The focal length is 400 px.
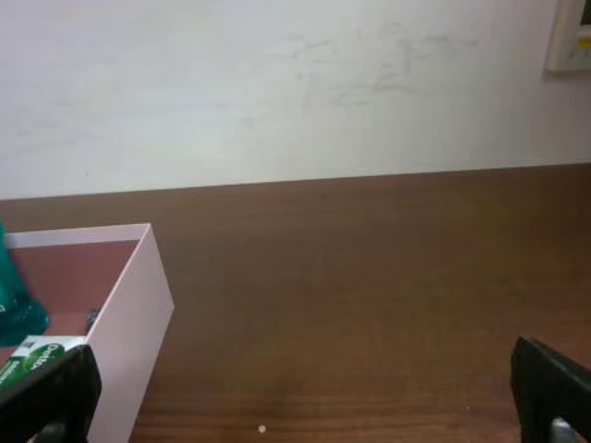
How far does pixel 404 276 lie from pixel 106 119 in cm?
48.1

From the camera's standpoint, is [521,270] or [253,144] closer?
[521,270]

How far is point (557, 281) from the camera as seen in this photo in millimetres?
383

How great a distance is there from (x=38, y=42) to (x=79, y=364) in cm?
61.1

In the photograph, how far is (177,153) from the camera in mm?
616

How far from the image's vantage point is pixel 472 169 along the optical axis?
63.0cm

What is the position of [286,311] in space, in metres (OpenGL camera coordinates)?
(-0.009, -0.084, -0.370)

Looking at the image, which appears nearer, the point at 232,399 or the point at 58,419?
the point at 58,419

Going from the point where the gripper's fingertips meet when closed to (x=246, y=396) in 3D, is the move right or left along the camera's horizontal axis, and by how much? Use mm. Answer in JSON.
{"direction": "left", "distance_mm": 34}

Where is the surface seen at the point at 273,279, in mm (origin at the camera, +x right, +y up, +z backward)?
(-22, -60, -414)

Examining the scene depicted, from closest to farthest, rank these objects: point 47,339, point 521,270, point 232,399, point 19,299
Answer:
point 232,399, point 47,339, point 19,299, point 521,270

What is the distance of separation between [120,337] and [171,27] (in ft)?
1.421

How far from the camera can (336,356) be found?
319 millimetres

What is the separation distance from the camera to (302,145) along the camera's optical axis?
24.05 inches

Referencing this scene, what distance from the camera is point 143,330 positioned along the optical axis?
303 mm

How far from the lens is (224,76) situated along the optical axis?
0.561 m

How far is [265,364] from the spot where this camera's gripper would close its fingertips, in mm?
236

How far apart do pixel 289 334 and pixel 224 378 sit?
0.067m

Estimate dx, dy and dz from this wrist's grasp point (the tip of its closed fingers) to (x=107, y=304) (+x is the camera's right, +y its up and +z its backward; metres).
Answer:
(-0.117, -0.018, -0.154)

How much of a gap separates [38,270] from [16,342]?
65mm

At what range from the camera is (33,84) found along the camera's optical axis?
56.5 centimetres

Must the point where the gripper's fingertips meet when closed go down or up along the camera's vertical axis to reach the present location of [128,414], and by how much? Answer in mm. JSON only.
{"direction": "down", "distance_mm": 96}

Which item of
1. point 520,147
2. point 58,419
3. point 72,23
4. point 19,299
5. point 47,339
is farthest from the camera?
point 520,147

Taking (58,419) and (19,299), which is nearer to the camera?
(58,419)

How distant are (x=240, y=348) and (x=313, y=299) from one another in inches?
3.37

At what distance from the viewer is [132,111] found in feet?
1.917

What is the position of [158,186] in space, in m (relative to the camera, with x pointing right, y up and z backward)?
(-0.223, 0.057, -0.645)
